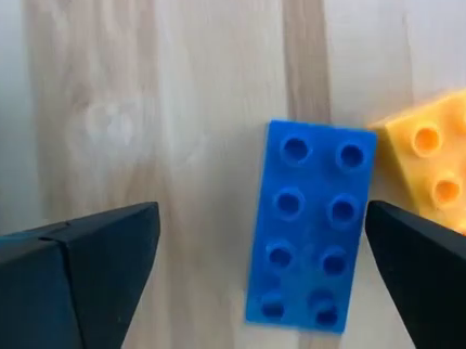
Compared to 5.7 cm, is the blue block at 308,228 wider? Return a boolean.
False
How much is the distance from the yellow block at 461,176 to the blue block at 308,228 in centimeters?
4.7 cm
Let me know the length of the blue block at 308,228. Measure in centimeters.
5.9 cm
